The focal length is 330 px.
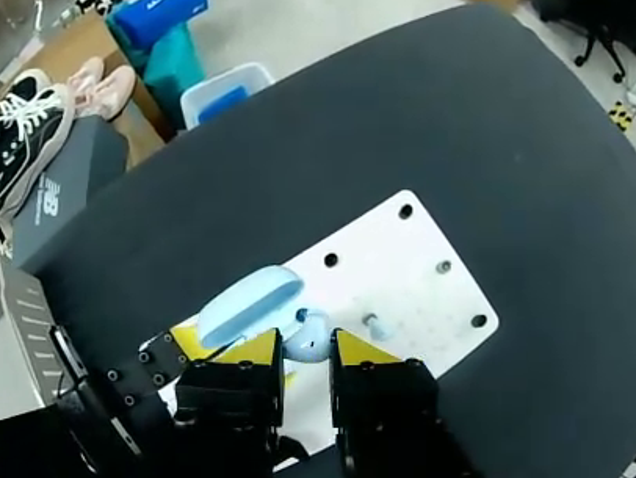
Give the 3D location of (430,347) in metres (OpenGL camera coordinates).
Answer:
(0.096, -0.095, -0.264)

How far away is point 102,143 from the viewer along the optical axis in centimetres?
51.2

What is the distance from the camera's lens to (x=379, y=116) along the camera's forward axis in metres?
0.331

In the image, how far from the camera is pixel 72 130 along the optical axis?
487mm

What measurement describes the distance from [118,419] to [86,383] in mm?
25

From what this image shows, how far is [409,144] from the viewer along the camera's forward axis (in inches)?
12.66

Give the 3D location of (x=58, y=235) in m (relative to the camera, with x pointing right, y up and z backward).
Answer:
(-0.312, -0.005, -0.310)

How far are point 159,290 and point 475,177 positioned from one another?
1.101 feet

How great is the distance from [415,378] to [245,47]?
1596 millimetres

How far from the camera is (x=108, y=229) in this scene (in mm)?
308

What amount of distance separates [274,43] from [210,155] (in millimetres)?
1304

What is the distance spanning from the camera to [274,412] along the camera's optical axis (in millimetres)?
81

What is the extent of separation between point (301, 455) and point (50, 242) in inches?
14.25

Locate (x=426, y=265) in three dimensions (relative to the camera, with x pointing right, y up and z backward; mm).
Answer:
(96, -25, -282)

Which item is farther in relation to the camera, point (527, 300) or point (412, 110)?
point (412, 110)

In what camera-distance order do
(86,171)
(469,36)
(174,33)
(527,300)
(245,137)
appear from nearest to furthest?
(527,300) < (245,137) < (469,36) < (86,171) < (174,33)

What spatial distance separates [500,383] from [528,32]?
0.507 meters

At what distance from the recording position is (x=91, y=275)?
29.6 centimetres

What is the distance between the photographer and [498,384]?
26.0cm

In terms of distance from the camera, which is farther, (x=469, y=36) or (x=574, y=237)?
(x=469, y=36)

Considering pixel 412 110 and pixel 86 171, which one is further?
pixel 86 171

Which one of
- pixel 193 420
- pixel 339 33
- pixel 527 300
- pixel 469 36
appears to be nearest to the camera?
pixel 193 420

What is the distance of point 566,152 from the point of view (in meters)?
0.317
